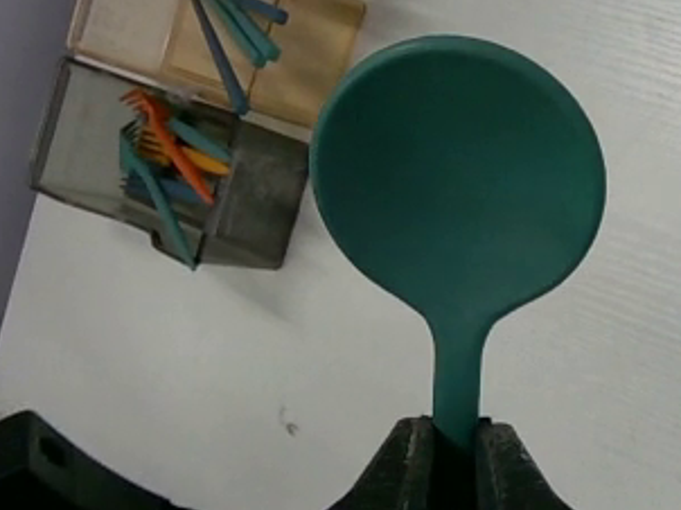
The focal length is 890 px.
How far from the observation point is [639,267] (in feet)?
1.220

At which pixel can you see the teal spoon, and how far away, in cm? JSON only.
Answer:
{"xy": [458, 186], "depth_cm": 11.9}

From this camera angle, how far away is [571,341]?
38.8 centimetres

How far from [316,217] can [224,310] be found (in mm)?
85

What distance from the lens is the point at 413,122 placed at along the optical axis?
0.116 meters

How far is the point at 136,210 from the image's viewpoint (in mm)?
559

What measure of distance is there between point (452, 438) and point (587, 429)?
0.268 meters

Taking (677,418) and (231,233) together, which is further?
(231,233)

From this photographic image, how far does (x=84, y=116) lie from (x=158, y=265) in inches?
3.86

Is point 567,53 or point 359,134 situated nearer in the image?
point 359,134

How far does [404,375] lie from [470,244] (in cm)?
32.7

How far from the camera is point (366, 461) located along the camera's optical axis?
0.453 metres

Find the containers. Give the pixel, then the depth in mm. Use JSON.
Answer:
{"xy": [255, 220], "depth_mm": 475}

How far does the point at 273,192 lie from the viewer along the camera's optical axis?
48.0 centimetres

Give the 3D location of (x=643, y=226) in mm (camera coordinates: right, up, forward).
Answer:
(131, 12, 373)

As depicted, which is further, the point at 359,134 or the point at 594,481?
the point at 594,481

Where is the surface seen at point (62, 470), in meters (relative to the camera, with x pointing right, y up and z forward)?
(-0.057, -0.045, 0.188)

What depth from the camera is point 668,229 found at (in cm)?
36.6

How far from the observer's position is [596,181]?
0.115 meters
